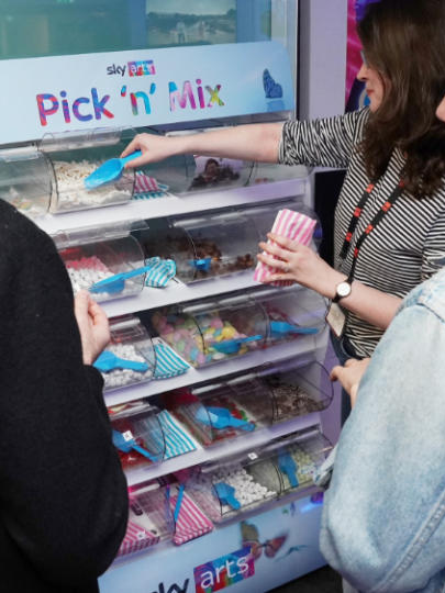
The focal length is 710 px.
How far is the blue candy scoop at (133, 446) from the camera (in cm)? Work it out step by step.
Edge pixels: (114, 430), (153, 462)
Actual span ≈ 16.3 cm
Span in the image = sqrt((153 - 114)^2 + (462 - 430)^2) = 50 px
Depth = focal length * actual span / span in the image = 710 * 16.3 / 50 = 231.5 cm
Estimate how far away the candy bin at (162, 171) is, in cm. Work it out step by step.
Edge pixels: (130, 171), (190, 154)
Actual span ≈ 20.0 cm
Span in the image = sqrt((190 - 130)^2 + (171 - 154)^2) = 62 px
Depth = focal length * actual span / span in the image = 710 * 20.0 / 62 = 229.0 cm
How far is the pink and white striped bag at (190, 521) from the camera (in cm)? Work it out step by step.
Edge pixels: (181, 490), (181, 545)
Actual span ≈ 19.5 cm
Span in the image = 545 - 490 = 55 px
Depth = focal length * actual span / span in the image = 710 * 19.5 / 55 = 251.7 cm
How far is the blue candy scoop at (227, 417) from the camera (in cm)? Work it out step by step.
Edge pixels: (194, 413), (254, 427)
Actual span ≈ 21.7 cm
Span in the image = sqrt((254 - 194)^2 + (427 - 413)^2) = 62 px
Depth = focal length * actual span / span in the image = 710 * 21.7 / 62 = 248.5 cm
